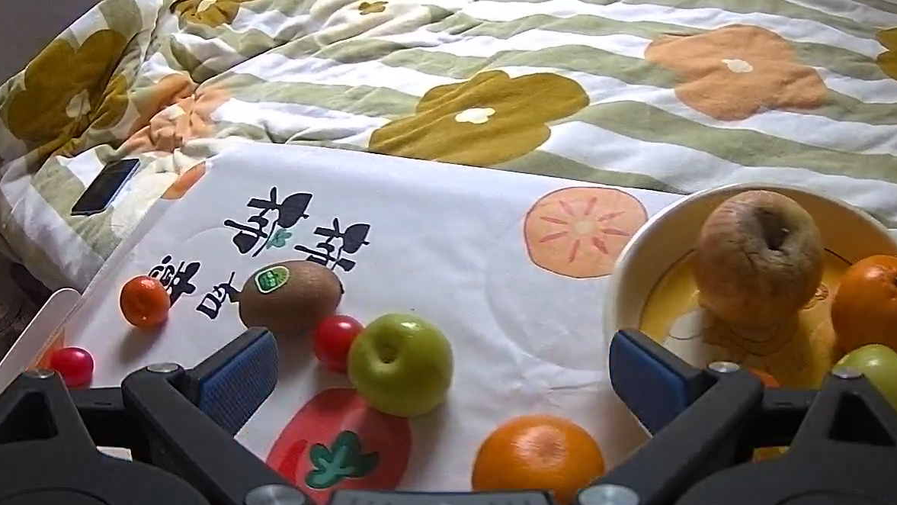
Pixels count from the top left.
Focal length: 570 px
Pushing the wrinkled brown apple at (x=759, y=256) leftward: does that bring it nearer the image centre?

yes

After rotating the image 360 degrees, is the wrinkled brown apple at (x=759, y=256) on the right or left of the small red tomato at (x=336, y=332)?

right

